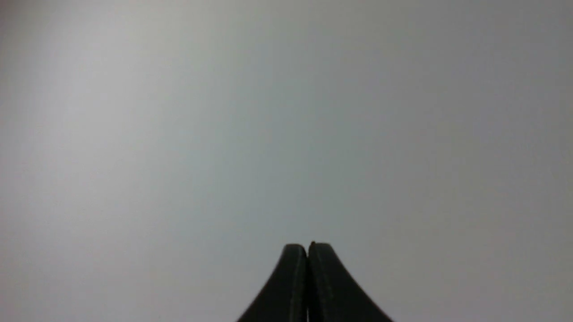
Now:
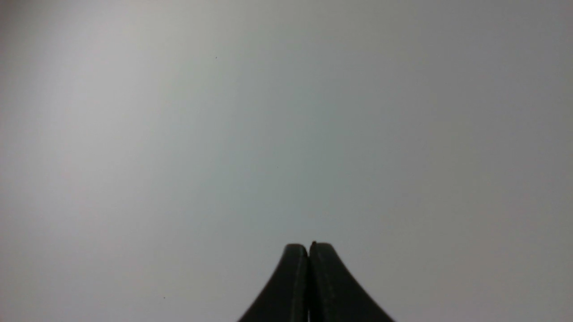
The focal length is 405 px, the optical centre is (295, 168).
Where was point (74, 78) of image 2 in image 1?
[74, 98]
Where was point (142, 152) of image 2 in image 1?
[141, 175]
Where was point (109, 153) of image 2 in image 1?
[108, 175]
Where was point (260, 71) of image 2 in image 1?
[261, 100]
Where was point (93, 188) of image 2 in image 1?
[91, 210]
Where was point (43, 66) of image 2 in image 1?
[43, 84]
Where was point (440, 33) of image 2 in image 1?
[441, 71]
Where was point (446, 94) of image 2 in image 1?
[445, 133]
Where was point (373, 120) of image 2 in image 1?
[371, 155]
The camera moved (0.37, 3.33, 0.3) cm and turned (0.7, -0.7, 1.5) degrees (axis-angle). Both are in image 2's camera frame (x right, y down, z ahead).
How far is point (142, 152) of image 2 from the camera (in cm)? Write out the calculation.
Match in image 1: (141, 175)
Lens distortion: small
Without the rotation = (141, 175) rotated by (-0.7, 0.7, -1.5) degrees = (147, 184)
Parallax in y = 184 − 152 = 32 px
Pixels from centre = 184 − 168 = 16 px
Depth = (focal length × move down − pixels from centre × move ahead) / parallax = (405 × 3.33 − 16 × 0.3) / 32 = (1348.65 − 4.8) / 32 = 1343.85 / 32 = 42.0 cm
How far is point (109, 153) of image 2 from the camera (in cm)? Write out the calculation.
Match in image 1: (108, 175)
Lens distortion: small
Without the rotation = (108, 175) rotated by (-0.7, 0.7, -1.5) degrees = (114, 185)
Parallax in y = 185 − 153 = 32 px
Pixels from centre = 185 − 168 = 17 px
Depth = (focal length × move down − pixels from centre × move ahead) / parallax = (405 × 3.33 − 17 × 0.3) / 32 = (1348.65 − 5.1) / 32 = 1343.55 / 32 = 42.0 cm
